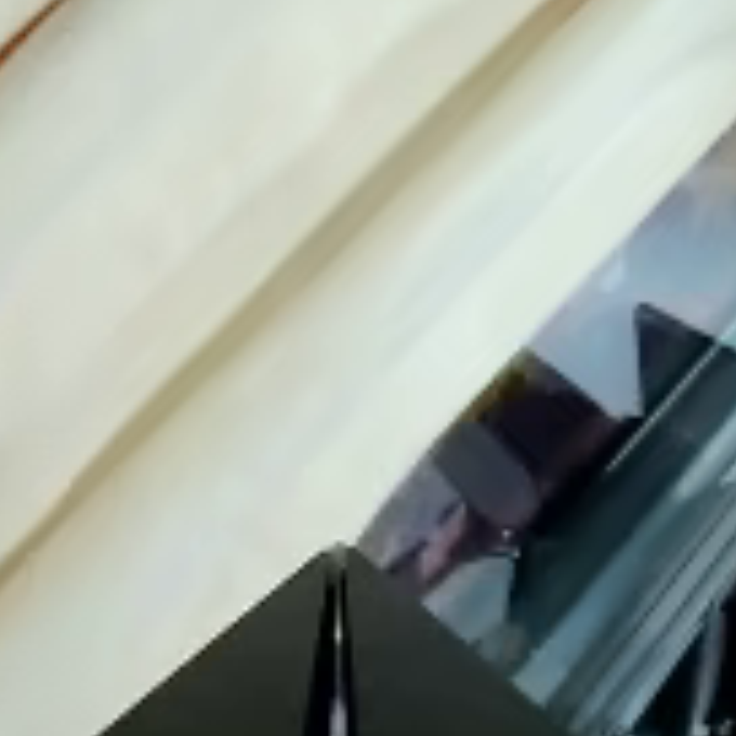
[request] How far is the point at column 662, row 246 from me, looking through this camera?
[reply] Roughly 516 millimetres.
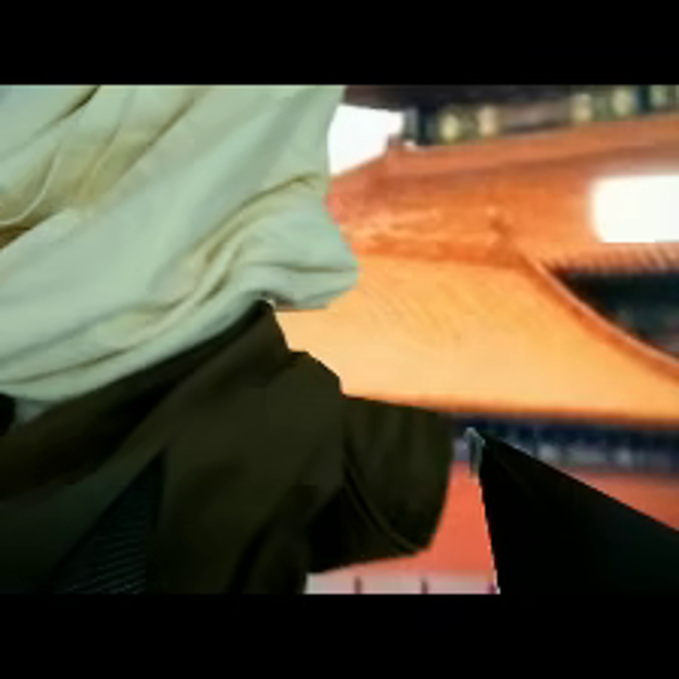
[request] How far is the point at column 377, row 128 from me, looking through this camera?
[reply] Roughly 329 millimetres.
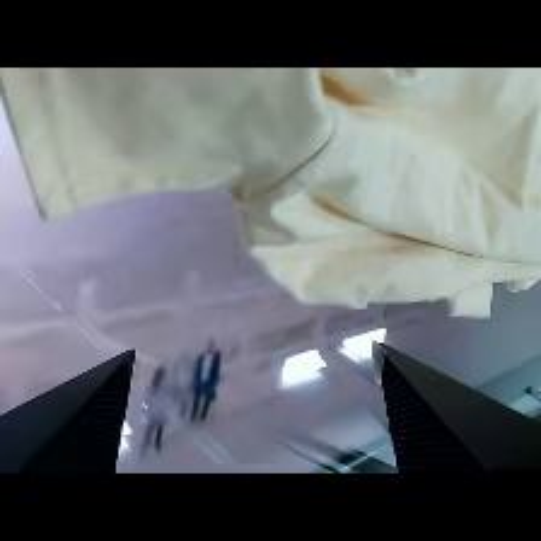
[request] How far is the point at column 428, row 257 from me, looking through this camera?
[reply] Roughly 402 millimetres.
